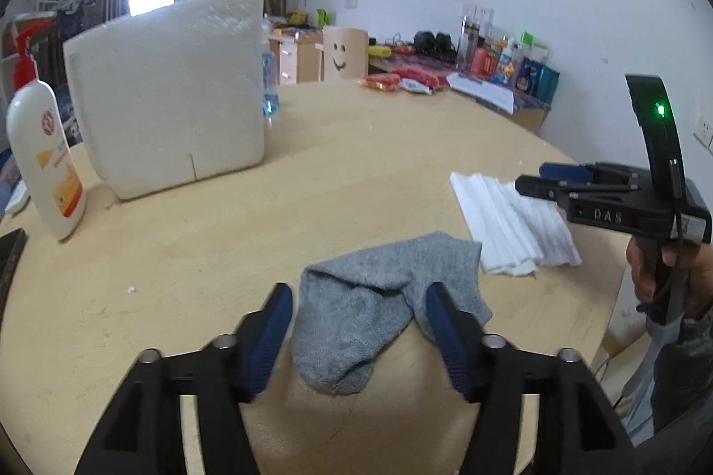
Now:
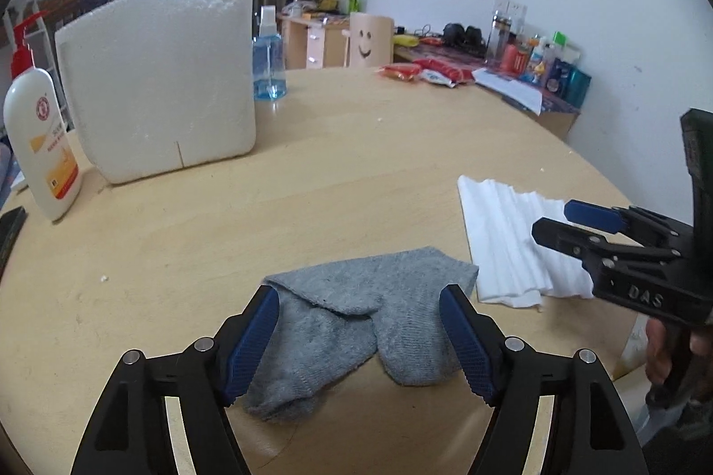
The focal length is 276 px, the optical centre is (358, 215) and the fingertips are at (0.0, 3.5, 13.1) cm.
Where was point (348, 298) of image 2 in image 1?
[382, 275]
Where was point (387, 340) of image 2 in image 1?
[421, 306]
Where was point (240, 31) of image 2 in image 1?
[253, 48]
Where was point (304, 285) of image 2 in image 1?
[343, 269]
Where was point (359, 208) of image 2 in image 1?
[370, 205]
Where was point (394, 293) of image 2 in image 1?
[418, 268]
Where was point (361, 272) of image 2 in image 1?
[387, 254]
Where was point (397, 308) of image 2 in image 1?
[424, 279]
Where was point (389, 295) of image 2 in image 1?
[415, 270]
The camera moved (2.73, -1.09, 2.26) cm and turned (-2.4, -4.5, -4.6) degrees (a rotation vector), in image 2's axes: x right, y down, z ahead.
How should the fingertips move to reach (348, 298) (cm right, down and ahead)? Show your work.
In image 1: (382, 275)
Lens distortion: small
With the camera's turn undone = (382, 275) rotated by (2.4, 4.5, 4.6) degrees = (399, 266)
Disparity in x = 399 - 348 = 51 px
Pixels from centre = 399 - 358 = 41 px
Depth = (focal length * move right - pixels from centre * move ahead) / disparity = (276 * 2.73 - 41 * 2.26) / 51 = (753.48 - 92.66) / 51 = 660.82 / 51 = 13.0 cm
Right of the camera = (x - centre x) * depth / focal length = (348 - 358) * 13.0 / 276 = -0.5 cm
Down from the camera = (y - centre y) * depth / focal length = (298 - 215) * 13.0 / 276 = 3.9 cm
Offset = (right, down, depth) - fingertips = (-0.5, 3.9, 13.0) - (0.0, 3.5, 13.1) = (-0.5, 0.4, -0.1) cm
Between the fingers? yes
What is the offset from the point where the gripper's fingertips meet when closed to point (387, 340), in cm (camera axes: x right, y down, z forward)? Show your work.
In image 1: (421, 306)
Lens distortion: small
With the camera's turn undone = (421, 306) rotated by (2.4, 4.5, 4.6) degrees = (436, 301)
Disparity in x = 436 - 387 = 49 px
Pixels from centre = 436 - 358 = 78 px
Depth = (focal length * move right - pixels from centre * move ahead) / disparity = (276 * 2.73 - 78 * 2.26) / 49 = (753.48 - 176.28) / 49 = 577.2 / 49 = 11.8 cm
Right of the camera ≈ 1.3 cm
Down from the camera ≈ 5.8 cm
Offset = (right, down, depth) - fingertips = (1.3, 5.8, 11.8) - (0.0, 3.5, 13.1) = (1.3, 2.3, -1.3) cm
Between the fingers? no
